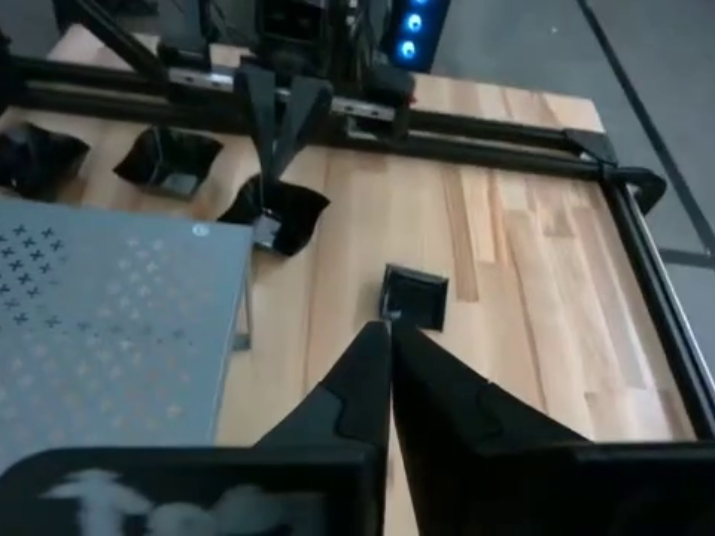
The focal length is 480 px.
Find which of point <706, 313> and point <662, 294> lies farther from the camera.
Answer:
Point <706, 313>.
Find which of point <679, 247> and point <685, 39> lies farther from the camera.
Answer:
Point <685, 39>.
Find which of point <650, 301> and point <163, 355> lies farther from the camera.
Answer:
Point <650, 301>.
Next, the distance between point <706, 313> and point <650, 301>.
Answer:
About 1.54 metres.
